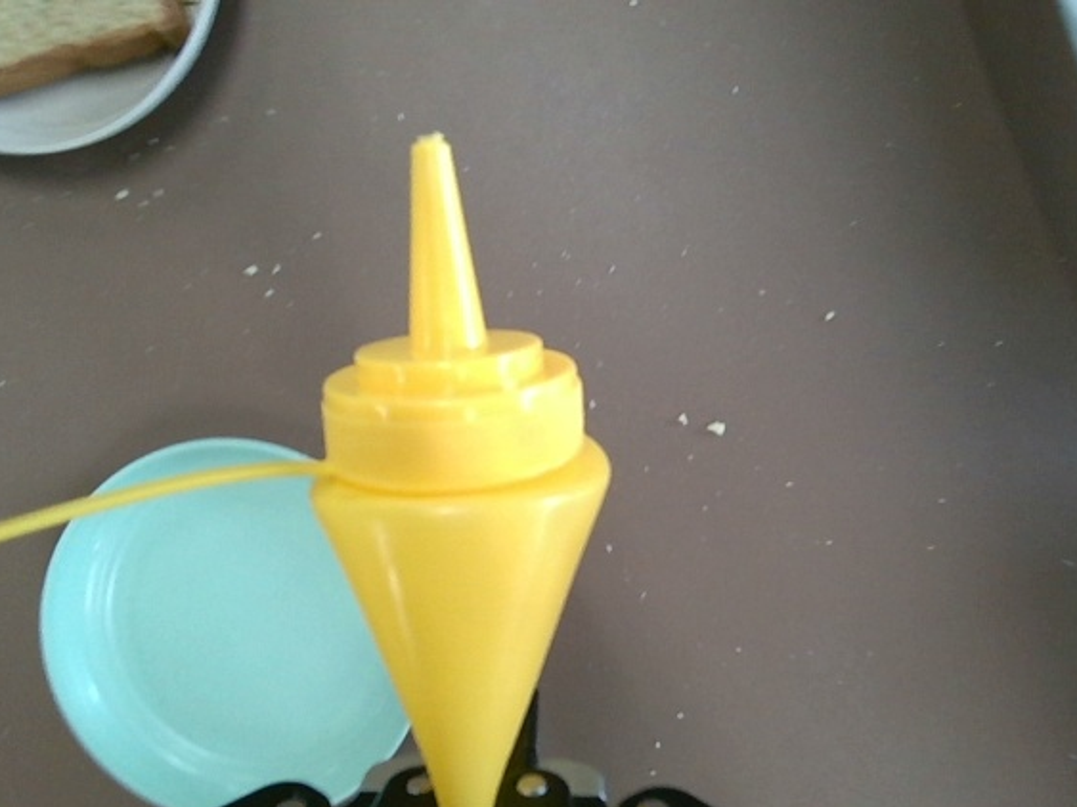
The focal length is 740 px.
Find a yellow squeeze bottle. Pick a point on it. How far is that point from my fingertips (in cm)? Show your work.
Where the fingertips would meet: pixel (499, 731), depth ≈ 16.4 cm
Yellow squeeze bottle: pixel (460, 492), depth ≈ 9.9 cm
Forward = object depth - fingertip depth = 9.9 - 16.4 = -6.5 cm
Right of the fingertips ≈ -0.1 cm
Down from the fingertips ≈ -5.6 cm
Distance = sqrt(forward^2 + right^2 + down^2) = sqrt((-6.5)^2 + (-0.1)^2 + (-5.6)^2) = 8.6 cm
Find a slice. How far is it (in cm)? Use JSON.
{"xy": [10, 46], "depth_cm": 34.7}
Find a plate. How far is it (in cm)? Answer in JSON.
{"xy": [213, 664], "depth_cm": 39.1}
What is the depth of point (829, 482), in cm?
36.9
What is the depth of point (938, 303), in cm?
35.9
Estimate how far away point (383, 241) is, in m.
0.370
